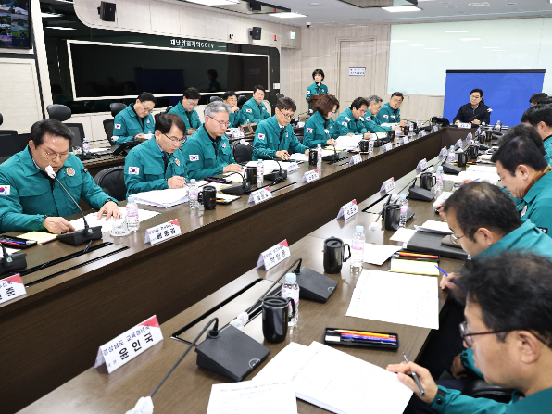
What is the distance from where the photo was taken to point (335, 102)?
4805 mm

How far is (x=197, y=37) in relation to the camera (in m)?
7.50

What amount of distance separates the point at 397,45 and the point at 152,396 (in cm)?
981

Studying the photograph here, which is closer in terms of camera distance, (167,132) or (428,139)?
(167,132)

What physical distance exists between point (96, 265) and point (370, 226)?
1.27 meters

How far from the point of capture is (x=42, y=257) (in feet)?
5.54

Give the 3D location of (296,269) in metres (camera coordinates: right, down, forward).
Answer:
(0.08, 0.23, 1.55)

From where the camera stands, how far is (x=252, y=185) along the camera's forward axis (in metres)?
2.85

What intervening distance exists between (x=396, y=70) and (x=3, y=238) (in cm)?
919

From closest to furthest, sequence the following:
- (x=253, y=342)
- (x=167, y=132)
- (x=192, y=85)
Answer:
(x=253, y=342) → (x=167, y=132) → (x=192, y=85)

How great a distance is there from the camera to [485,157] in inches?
158

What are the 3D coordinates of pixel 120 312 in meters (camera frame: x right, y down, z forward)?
(-0.65, 0.45, 1.79)

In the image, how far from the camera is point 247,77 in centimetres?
872

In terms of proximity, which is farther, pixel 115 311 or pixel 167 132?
pixel 167 132

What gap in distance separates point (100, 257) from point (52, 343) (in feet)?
1.14

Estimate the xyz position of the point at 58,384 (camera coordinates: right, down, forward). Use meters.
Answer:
(-0.79, 0.65, 1.56)

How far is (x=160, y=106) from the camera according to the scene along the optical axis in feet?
23.1

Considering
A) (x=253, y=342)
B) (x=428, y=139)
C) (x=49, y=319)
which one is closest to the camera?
(x=253, y=342)

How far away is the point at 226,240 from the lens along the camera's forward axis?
2340 millimetres

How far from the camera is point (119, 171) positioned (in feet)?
9.63

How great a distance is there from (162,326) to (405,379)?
72 cm

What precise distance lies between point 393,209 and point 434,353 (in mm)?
719

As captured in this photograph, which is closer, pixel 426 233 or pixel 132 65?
pixel 426 233
